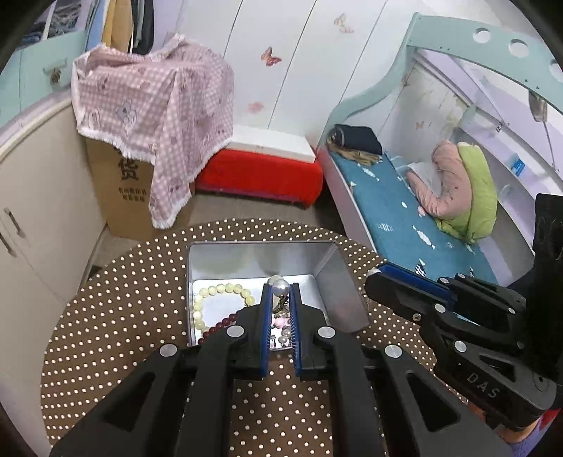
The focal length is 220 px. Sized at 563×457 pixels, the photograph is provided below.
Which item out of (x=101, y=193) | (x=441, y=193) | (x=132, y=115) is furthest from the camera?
(x=441, y=193)

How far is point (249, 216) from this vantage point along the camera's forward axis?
131.8 centimetres

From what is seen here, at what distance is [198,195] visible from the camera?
131.8 cm

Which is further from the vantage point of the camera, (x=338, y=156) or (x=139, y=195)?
(x=338, y=156)

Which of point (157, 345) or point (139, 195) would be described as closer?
point (157, 345)

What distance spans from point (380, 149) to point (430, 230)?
603mm

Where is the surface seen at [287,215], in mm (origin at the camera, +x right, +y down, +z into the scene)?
(32, -133, 1419)

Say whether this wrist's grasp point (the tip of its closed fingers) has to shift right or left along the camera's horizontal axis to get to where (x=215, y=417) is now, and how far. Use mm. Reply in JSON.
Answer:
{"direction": "left", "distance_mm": 17}

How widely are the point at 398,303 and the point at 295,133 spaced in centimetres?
150.2

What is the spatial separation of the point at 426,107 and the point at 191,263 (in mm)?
1881

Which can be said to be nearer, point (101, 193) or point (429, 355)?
point (429, 355)

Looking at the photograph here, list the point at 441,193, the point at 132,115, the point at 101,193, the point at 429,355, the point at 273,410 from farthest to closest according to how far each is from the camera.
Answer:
the point at 441,193 > the point at 101,193 > the point at 132,115 > the point at 429,355 > the point at 273,410

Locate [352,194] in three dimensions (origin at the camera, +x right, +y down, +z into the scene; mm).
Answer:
(349, -208, 1040)

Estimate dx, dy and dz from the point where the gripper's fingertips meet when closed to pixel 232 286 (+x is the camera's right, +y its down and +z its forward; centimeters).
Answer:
(-5.2, 1.8, 8.8)

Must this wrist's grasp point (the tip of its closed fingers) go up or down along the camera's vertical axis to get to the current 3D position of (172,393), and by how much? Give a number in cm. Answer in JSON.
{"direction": "down", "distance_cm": 1.6}

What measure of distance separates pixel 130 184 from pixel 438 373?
101.6 centimetres

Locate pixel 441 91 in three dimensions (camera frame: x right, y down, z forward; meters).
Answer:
(1.247, -1.131, 1.067)

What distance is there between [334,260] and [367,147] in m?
1.265

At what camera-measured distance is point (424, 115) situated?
4.124 feet

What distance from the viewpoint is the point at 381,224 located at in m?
0.906

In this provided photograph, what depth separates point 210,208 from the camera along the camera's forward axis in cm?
127.6

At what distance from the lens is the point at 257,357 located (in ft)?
0.230

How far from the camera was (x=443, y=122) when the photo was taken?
1276 millimetres

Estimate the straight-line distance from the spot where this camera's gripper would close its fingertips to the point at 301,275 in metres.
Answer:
0.128

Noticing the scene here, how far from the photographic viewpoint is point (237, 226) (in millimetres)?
286

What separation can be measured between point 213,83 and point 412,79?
1344 millimetres

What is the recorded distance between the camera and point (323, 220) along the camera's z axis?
58.10 inches
